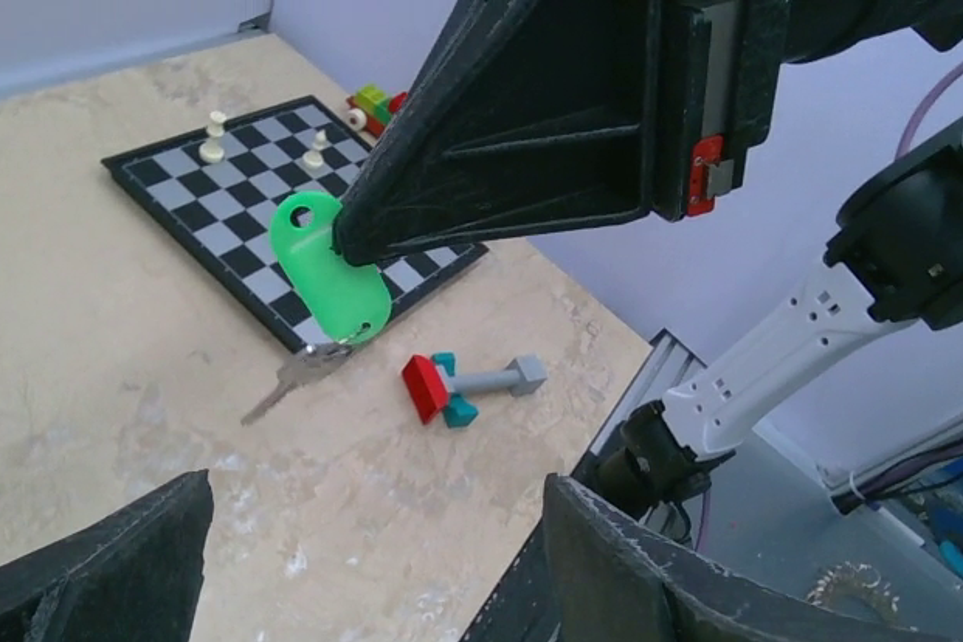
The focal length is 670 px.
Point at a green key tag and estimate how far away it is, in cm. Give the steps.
Location: (340, 287)
Edge pixels: (288, 197), (368, 337)
Span in the image = sqrt((368 - 288)**2 + (337 - 197)**2) = 161 px
Real span ~ 4.6 cm
Depth = focal length * real span / span in the image = 670 * 4.6 / 161 = 19.1 cm
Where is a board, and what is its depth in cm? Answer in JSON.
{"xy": [211, 202], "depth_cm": 69.4}
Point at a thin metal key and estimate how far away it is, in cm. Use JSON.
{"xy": [321, 363], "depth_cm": 64.5}
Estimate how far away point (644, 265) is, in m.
0.865
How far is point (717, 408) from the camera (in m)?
0.548
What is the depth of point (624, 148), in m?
0.168
